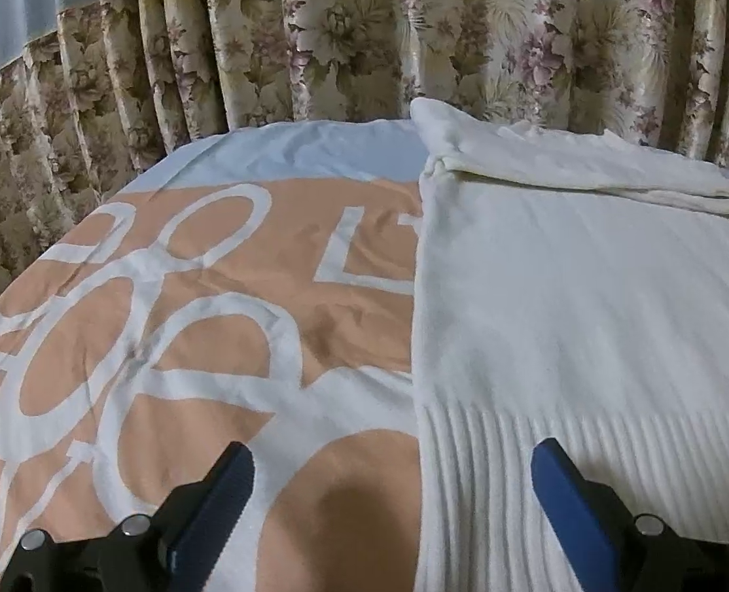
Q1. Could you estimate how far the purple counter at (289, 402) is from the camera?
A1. can't see any purple counter

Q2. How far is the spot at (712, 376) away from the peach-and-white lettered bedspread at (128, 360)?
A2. 0.315 m

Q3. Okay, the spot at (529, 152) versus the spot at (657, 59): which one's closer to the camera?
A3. the spot at (529, 152)

